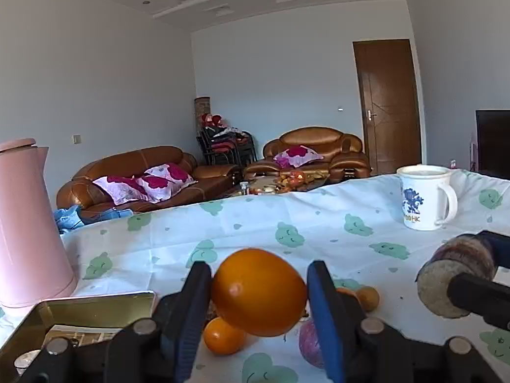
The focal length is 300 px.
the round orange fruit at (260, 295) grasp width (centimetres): 4
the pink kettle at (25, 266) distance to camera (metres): 0.30
